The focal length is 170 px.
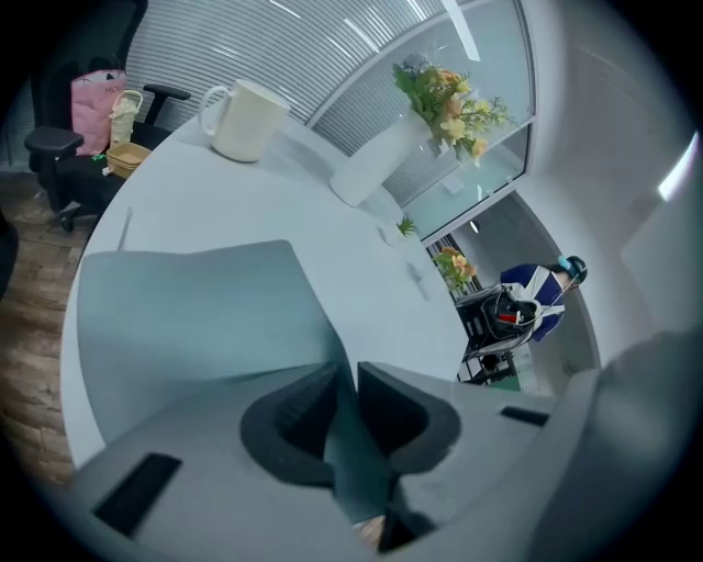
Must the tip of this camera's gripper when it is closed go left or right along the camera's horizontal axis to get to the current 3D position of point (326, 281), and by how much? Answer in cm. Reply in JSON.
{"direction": "left", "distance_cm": 3.4}

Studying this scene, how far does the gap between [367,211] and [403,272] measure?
0.20 meters

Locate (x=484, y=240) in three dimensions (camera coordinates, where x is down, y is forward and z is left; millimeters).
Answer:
(-939, 3193, -3177)

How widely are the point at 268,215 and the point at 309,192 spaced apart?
12.2cm

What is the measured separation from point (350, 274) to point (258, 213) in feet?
0.46

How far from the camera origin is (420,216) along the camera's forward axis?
195.4cm

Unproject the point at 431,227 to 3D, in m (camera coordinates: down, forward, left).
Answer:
(-0.732, 2.084, -1.122)

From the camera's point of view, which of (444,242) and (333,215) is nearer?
(333,215)

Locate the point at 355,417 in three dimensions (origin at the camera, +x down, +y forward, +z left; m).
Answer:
(0.092, 0.092, -0.004)

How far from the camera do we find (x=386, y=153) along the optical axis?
27.5 cm

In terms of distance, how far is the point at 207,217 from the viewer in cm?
11.4

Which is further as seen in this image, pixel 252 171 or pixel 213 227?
pixel 252 171

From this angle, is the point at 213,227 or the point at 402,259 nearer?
the point at 213,227

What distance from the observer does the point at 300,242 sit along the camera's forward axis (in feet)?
0.61

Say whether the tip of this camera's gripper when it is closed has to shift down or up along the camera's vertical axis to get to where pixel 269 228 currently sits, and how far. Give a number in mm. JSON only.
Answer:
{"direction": "up", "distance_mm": 109}

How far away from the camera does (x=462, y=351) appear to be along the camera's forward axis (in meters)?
0.49

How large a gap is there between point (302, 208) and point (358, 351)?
8.11 inches

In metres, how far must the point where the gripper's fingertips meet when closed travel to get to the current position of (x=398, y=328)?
0.16

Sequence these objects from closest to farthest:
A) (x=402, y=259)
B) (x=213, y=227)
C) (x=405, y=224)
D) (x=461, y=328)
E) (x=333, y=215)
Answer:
(x=213, y=227)
(x=333, y=215)
(x=405, y=224)
(x=402, y=259)
(x=461, y=328)

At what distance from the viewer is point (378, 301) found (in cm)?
24.6

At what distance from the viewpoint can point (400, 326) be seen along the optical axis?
0.26 meters

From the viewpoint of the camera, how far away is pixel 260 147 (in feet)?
0.57

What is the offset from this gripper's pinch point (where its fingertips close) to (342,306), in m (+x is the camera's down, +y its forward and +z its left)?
(-0.024, 0.075, 0.016)

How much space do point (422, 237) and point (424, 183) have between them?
104.0 cm

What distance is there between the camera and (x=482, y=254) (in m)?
3.31

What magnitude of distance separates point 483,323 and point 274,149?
3.744ft

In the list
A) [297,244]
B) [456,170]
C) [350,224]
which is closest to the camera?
[297,244]
